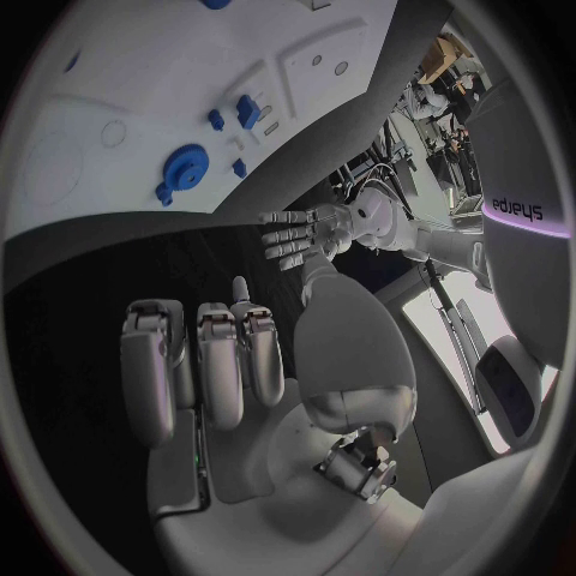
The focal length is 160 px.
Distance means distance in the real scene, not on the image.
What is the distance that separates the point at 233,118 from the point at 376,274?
3.163 meters

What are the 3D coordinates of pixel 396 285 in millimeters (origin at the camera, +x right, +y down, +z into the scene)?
(2084, -41, 2552)

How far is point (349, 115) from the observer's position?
0.893 feet

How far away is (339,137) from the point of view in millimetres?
354

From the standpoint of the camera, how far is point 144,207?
15.6cm

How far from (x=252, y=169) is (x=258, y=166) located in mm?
21

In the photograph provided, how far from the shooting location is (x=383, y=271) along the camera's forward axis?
8.758 feet

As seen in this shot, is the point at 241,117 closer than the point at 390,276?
Yes

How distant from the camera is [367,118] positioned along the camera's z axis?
31.1 centimetres

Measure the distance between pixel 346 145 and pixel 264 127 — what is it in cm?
39.3

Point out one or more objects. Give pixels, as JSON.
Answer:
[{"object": "board", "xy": [119, 84]}]

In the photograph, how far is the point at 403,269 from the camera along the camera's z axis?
2443mm

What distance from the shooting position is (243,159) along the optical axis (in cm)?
22.9

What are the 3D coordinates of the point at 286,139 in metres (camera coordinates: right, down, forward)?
(0.005, -0.214, 0.246)

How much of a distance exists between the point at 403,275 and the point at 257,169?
3156 mm

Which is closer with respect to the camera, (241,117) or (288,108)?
(241,117)

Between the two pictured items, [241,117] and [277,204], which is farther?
[277,204]

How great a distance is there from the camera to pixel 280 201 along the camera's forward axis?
1.976 ft
